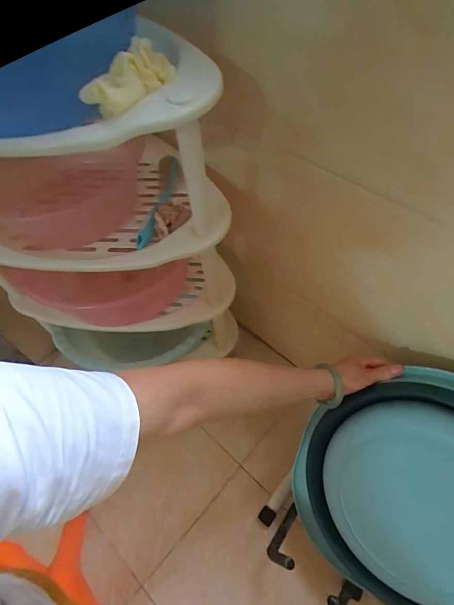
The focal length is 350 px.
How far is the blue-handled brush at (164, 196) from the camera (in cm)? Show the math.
Edges: (172, 156), (144, 248)
Physical span across the line of sight ≈ 16.1 cm
Span in the image = √((172 - 144)² + (248 - 156)²) = 96 px
Distance from the camera = focal length · physical span / span in the image = 350 · 16.1 / 96 = 58.7 cm
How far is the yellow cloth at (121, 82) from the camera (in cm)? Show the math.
Edges: (101, 117), (164, 55)
Physical span across the line of sight ≈ 9.1 cm
Span in the image = √((164 - 101)² + (117 - 55)²) = 88 px
Distance from the camera = focal length · physical span / span in the image = 350 · 9.1 / 88 = 36.2 cm
